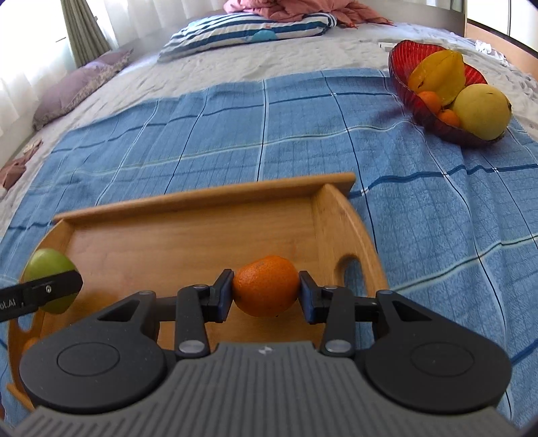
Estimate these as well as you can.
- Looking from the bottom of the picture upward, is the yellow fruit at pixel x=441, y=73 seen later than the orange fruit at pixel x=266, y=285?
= yes
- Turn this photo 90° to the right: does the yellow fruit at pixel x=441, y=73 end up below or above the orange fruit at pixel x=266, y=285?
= below
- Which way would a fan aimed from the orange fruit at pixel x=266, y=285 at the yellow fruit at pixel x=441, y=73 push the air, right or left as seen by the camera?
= right
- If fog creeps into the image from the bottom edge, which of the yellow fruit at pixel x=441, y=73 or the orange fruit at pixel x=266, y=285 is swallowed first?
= the orange fruit
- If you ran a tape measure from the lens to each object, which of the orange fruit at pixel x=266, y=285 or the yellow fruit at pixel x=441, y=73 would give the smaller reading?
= the orange fruit
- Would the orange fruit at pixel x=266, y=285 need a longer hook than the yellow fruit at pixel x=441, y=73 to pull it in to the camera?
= no
